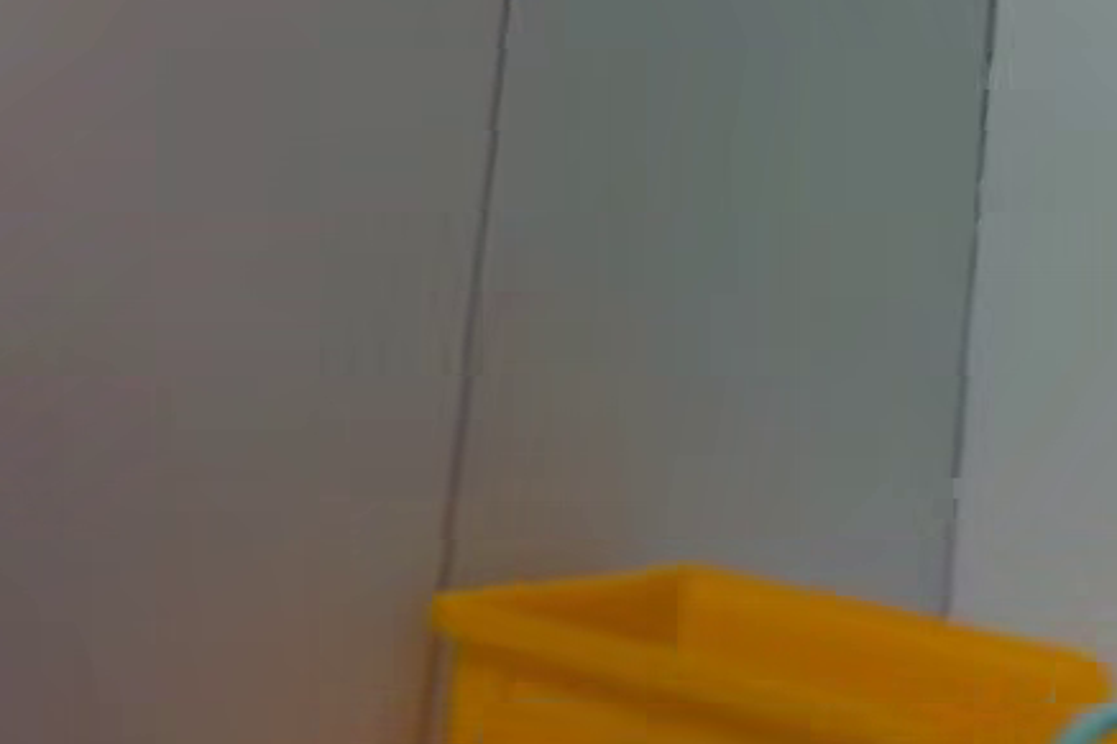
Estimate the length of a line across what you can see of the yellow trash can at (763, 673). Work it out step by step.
Physical size ≈ 22.3 cm
Endpoints: (454, 662), (1110, 686)
Size in pixels = √((1110 − 454)² + (686 − 662)²) = 656 px
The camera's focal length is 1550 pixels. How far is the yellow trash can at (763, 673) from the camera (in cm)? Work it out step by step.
Distance from the camera = focal length × physical size ÷ size in pixels = 1550 × 22.3 ÷ 656 = 52.7 cm
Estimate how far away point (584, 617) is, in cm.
58.7
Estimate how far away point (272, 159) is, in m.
0.50
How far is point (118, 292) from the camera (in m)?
0.46
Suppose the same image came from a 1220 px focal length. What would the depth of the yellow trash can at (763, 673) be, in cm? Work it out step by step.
Distance from the camera = focal length × physical size ÷ size in pixels = 1220 × 22.3 ÷ 656 = 41.5 cm
